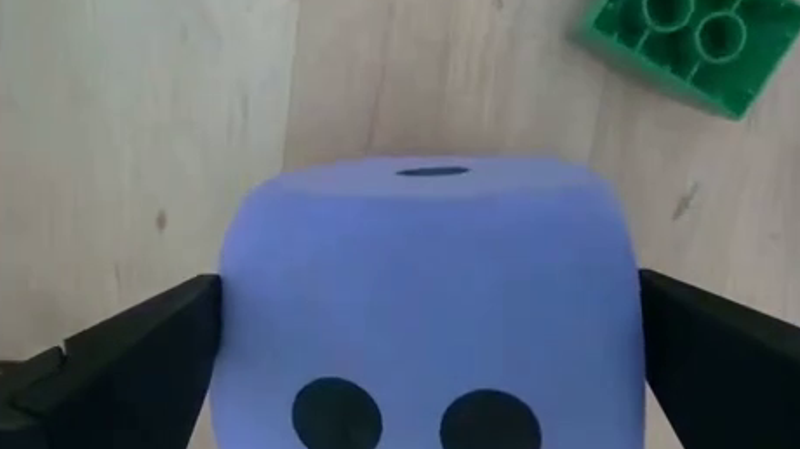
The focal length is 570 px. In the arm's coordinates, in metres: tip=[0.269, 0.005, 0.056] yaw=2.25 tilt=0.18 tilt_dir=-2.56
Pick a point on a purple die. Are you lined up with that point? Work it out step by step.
Purple die: pixel (430, 375)
Spot straight below the gripper: (420, 290)
Error right in the picture: about 0.000 m
Error up in the picture: about -0.008 m
Picture right, in the arm's axes = (cos(yaw), sin(yaw)) = (cos(2.25), sin(2.25)) = (-0.628, 0.778)
Picture up, in the arm's axes = (-sin(yaw), cos(yaw)) = (-0.778, -0.628)
Move = error right * picture right + error up * picture up = 0.000 * (-0.628, 0.778) + (-0.008) * (-0.778, -0.628) = (0.006, 0.005) m
Goal = tip + move = (0.269, 0.005) + (0.006, 0.005) = (0.275, 0.010) m
Distance to move = sqrt(0.006^2 + 0.005^2) = 0.008 m
Lined up (within 0.02 m)? 0.008 < 0.02, so yes
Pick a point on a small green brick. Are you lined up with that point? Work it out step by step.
Small green brick: pixel (686, 20)
Spot straight below the gripper: (420, 290)
Error right in the picture: about 0.070 m
Error up in the picture: about 0.054 m
Picture right, in the arm's axes = (cos(yaw), sin(yaw)) = (cos(2.25), sin(2.25)) = (-0.628, 0.778)
Picture up, in the arm's axes = (-sin(yaw), cos(yaw)) = (-0.778, -0.628)
Move = error right * picture right + error up * picture up = 0.070 * (-0.628, 0.778) + 0.054 * (-0.778, -0.628) = (-0.086, 0.021) m
Goal = tip + move = (0.269, 0.005) + (-0.086, 0.021) = (0.183, 0.026) m
Distance to move = sqrt((-0.086)^2 + 0.021^2) = 0.089 m
Lined up (within 0.02 m)? 0.089 >= 0.02, so no
